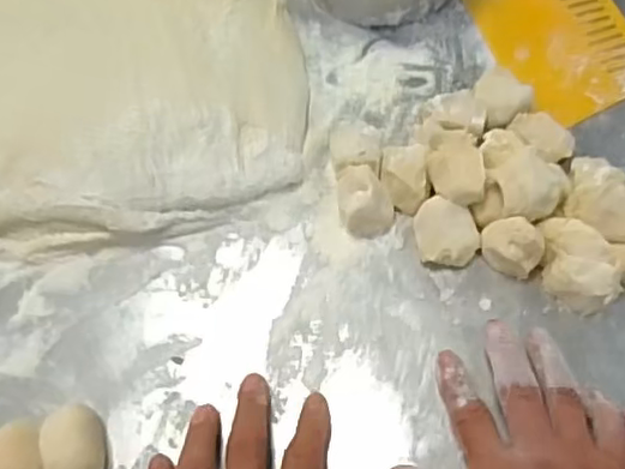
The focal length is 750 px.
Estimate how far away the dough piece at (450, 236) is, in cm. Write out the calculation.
Edge pixels: (440, 195), (440, 267)
True span ≈ 5.0 cm
Span in the image = 267 - 195 = 72 px
Distance = focal length × true span / span in the image = 750 × 5.0 / 72 = 52.1 cm
